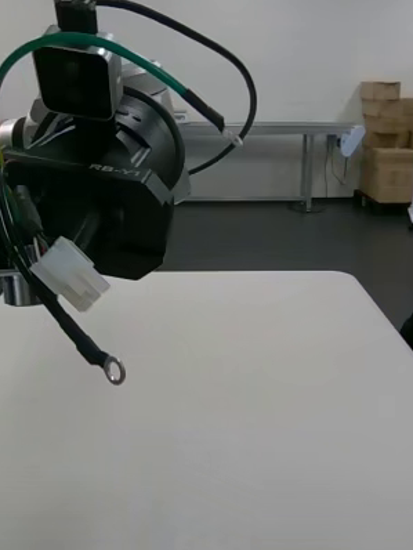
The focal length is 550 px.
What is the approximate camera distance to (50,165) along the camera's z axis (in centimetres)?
31.4

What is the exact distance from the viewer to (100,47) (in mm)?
289

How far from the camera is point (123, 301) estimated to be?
3.443 ft

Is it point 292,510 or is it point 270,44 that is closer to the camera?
point 292,510

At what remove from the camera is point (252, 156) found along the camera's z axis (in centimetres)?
520.1

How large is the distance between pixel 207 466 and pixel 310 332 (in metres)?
0.382

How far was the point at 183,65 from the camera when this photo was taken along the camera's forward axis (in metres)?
4.929

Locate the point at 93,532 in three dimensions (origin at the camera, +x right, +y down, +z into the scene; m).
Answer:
(-0.103, 0.235, 0.492)

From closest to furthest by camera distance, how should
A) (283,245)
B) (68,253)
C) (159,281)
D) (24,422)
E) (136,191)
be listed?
(68,253) → (136,191) → (24,422) → (159,281) → (283,245)

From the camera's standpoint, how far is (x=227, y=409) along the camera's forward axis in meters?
0.685

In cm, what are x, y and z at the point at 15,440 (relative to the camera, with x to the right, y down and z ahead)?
(-21.9, 19.0, 63.0)

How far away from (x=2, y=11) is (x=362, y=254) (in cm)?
379.6

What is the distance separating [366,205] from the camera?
17.325 feet

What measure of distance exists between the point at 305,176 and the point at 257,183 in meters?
0.468

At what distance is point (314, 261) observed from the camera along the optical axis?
12.317 ft

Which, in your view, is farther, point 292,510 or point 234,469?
point 234,469

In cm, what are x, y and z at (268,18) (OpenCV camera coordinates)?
(55.8, -229.3, 486.0)

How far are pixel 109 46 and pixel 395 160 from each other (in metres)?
4.860

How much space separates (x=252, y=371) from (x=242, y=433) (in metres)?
0.154

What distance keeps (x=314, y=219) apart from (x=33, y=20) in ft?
10.042

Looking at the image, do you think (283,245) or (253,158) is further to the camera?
(253,158)

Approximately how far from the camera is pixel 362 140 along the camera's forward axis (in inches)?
200.25

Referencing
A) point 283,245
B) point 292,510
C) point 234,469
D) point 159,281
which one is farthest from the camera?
point 283,245
